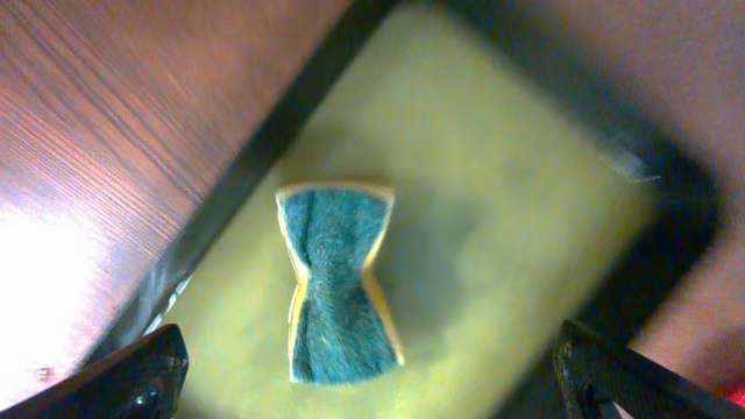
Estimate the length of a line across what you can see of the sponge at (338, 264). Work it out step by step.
Physical span ≈ 9.0 cm
Edge pixels: (333, 183), (346, 383)
Span in pixels = √((346 - 333)² + (383 - 183)²) = 200 px
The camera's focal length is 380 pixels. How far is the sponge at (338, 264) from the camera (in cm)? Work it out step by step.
Distance = focal length · physical span / span in pixels = 380 · 9.0 / 200 = 17.1 cm
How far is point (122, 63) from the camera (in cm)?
18.7
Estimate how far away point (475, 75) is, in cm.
19.3
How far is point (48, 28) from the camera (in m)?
0.184
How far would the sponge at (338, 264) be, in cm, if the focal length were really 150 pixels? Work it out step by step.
Distance = focal length · physical span / span in pixels = 150 · 9.0 / 200 = 6.8 cm
